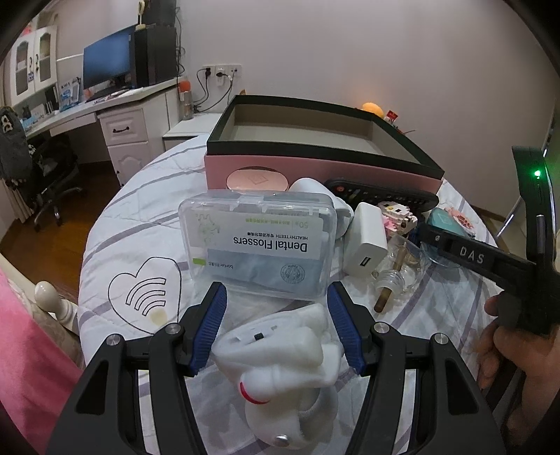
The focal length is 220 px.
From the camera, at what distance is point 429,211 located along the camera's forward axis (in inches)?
9.21

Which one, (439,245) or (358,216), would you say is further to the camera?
(358,216)

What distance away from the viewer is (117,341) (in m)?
0.058

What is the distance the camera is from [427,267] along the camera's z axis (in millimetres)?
170

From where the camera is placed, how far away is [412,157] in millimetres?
261

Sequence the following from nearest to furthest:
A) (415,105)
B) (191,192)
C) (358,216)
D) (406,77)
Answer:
(358,216)
(191,192)
(406,77)
(415,105)

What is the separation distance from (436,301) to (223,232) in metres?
0.182

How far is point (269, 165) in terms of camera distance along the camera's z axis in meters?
0.192

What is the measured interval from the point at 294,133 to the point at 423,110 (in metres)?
1.461

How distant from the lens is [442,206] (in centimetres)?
24.5

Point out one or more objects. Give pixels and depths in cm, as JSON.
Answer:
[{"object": "white toy", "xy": [284, 357], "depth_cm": 7.1}]

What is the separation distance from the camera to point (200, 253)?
124 mm

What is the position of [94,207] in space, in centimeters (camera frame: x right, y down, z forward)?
(-131.5, -17.0, 115.6)

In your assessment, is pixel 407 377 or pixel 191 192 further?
pixel 191 192

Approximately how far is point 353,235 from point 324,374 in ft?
0.362

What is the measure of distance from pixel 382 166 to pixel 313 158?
7.5 cm

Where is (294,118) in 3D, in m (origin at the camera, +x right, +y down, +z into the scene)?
(0.036, -0.211, 0.367)

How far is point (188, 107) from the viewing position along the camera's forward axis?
1113mm
